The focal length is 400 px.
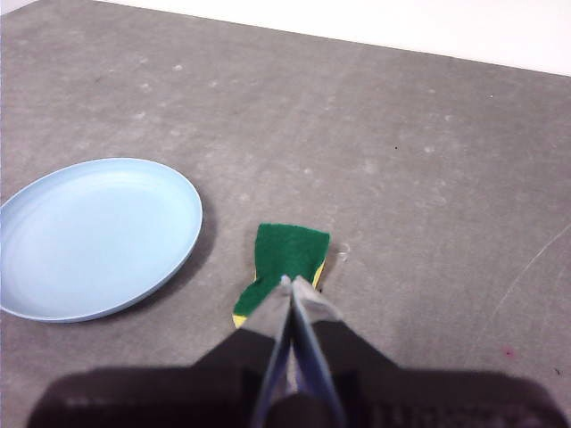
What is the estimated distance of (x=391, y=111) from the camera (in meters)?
0.569

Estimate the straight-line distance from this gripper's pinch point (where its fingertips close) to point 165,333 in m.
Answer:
0.238

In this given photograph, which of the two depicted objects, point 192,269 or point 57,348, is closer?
point 57,348

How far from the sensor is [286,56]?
68.5cm

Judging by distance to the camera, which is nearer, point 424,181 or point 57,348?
point 57,348

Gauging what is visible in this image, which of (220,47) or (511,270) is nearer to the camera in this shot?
(511,270)

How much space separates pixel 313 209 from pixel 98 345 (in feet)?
0.775

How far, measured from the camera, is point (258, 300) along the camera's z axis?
31.9cm

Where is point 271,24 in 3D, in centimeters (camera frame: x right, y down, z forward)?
(-3.9, -35.5, 76.0)

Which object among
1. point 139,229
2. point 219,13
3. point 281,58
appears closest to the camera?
point 139,229

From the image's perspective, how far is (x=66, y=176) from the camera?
1.429ft

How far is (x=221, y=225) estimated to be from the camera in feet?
1.371

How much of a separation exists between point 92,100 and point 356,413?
62.3 cm

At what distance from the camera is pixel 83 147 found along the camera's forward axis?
1.645 ft

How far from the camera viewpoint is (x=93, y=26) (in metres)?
0.752

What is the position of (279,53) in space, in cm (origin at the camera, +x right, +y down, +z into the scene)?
(-2.2, -27.5, 69.3)

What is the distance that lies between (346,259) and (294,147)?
0.183 meters

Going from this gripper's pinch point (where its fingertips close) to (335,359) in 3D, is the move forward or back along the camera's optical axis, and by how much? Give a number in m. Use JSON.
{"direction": "back", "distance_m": 0.052}

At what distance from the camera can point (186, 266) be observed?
381mm

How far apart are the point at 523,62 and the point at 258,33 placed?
45.8 centimetres

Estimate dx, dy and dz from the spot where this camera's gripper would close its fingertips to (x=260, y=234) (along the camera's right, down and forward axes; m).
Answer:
(-0.029, -0.006, 0.232)

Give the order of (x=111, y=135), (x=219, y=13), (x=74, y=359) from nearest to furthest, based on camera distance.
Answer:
(x=74, y=359), (x=111, y=135), (x=219, y=13)

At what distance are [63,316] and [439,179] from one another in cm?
40.4

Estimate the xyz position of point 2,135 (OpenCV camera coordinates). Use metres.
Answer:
(-0.372, -0.100, 0.516)

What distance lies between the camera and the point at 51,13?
79.4 centimetres

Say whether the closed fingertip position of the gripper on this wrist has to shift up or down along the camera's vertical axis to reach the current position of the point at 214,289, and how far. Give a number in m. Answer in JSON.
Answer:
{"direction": "down", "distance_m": 0.043}

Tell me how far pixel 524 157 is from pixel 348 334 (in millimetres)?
500
